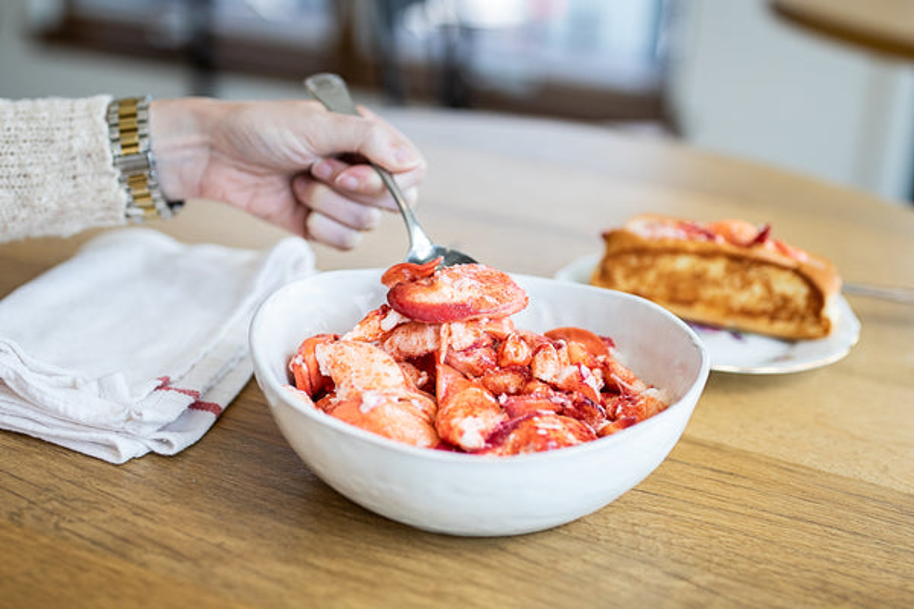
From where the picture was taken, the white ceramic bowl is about 57 centimeters away.
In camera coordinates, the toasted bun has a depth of 81 centimeters.
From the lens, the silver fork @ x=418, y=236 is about 79 centimeters away.
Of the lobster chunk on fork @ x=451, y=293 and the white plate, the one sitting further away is the white plate.
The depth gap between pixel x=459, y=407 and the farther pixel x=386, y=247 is 32 centimeters.
